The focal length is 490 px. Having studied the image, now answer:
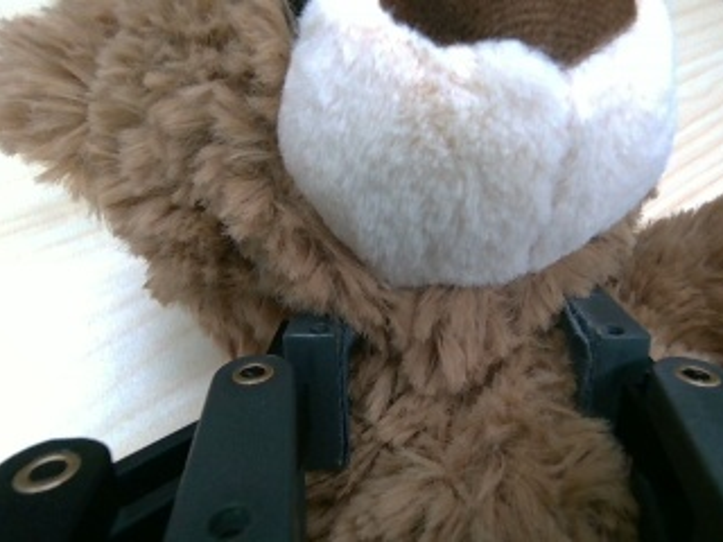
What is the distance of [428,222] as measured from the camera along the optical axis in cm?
7.8

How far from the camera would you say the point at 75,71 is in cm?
9.2

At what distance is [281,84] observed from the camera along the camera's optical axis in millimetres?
81

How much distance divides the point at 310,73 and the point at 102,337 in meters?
0.13

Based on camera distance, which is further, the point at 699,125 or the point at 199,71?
the point at 699,125

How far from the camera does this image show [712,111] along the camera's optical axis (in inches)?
10.38

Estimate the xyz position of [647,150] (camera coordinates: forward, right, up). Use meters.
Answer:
(0.075, 0.046, 0.020)

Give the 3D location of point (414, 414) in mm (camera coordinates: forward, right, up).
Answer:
(88, 10, -26)

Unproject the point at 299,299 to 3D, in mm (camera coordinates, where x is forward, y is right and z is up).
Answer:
(88, -11, -5)

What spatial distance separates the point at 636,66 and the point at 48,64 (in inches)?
3.94

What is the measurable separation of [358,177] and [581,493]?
2.35 inches

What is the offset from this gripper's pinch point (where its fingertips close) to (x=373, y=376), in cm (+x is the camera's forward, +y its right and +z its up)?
(-2.2, -1.7, -1.2)

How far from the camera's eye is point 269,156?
0.278 ft

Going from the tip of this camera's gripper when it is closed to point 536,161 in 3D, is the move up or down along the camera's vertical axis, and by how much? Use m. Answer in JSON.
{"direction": "up", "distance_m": 0.024}

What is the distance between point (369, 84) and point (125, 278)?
0.13 metres

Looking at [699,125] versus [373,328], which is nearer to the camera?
[373,328]

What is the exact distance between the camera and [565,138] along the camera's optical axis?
7.2 cm

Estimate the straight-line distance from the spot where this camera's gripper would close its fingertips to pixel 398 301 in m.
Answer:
0.03

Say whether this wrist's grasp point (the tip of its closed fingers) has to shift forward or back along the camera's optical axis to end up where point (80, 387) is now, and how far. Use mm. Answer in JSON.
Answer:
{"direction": "forward", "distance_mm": 44}

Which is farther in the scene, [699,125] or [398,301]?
[699,125]

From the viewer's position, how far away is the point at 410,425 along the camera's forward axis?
87 millimetres

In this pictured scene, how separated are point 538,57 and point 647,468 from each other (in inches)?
2.44

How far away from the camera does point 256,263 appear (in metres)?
0.09

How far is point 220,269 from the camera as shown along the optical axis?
9.7 cm

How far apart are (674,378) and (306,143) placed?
0.217 feet
